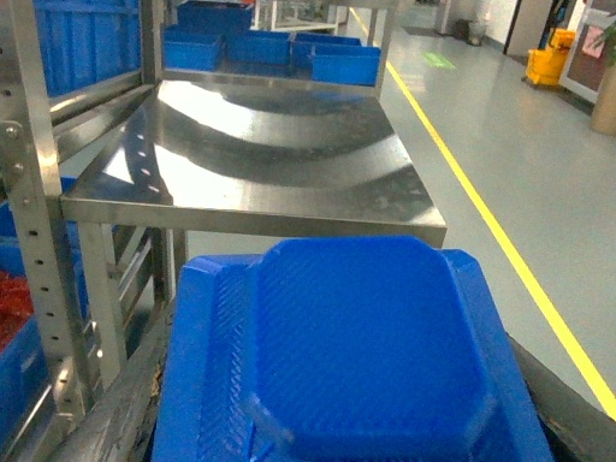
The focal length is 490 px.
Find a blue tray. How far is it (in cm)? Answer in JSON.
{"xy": [298, 373], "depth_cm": 6.2}
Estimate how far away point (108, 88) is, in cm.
100.6
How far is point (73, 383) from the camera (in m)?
0.813
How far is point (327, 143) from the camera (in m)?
0.930
